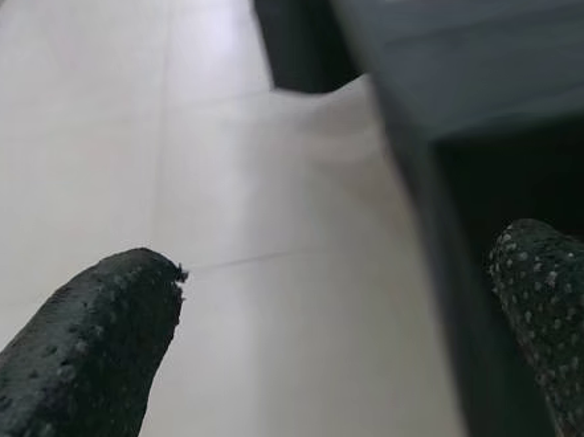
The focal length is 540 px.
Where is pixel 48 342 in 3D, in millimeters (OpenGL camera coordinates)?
(-30, -15, -68)

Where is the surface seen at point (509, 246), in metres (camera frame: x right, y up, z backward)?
(0.040, -0.005, -0.098)

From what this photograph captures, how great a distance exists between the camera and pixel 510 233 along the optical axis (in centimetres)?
10.2

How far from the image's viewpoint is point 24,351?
0.067 m

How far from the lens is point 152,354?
89mm

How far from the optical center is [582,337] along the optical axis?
0.240 feet

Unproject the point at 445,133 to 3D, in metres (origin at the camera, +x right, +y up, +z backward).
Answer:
(0.071, 0.039, -0.247)

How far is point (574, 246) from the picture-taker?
0.087 meters

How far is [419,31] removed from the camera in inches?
12.97

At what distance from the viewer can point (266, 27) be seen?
1.022 meters

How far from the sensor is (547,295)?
0.268 feet

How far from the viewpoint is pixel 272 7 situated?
3.217 ft
